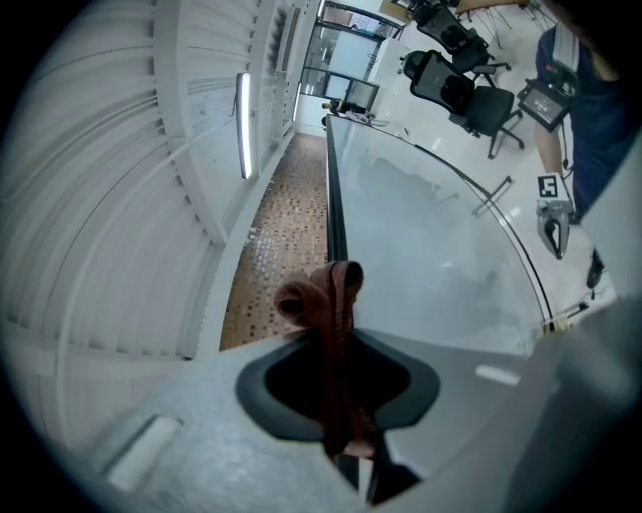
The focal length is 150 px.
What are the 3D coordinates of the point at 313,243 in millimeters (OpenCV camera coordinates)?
(-234, -177, 2090)

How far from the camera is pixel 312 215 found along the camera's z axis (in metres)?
2.370

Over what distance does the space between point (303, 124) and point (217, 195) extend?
4.456 meters

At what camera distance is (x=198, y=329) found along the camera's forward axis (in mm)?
1180

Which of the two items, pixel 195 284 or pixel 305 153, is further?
pixel 305 153

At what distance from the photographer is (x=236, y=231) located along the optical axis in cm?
183.3

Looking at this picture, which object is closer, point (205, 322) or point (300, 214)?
point (205, 322)

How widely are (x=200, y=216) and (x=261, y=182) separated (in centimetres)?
151.1

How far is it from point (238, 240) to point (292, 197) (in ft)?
3.922

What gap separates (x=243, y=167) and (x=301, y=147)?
10.188ft

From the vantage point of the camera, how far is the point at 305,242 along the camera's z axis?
206.4cm

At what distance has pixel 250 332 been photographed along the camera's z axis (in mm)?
1321

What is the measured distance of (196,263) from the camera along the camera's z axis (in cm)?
133.3

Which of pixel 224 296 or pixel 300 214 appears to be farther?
pixel 300 214

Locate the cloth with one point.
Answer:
(326, 302)

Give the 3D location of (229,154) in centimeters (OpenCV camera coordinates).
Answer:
(-137.6, -139.1, 161.5)

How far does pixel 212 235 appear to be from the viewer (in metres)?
1.559

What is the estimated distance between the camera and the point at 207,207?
1222mm
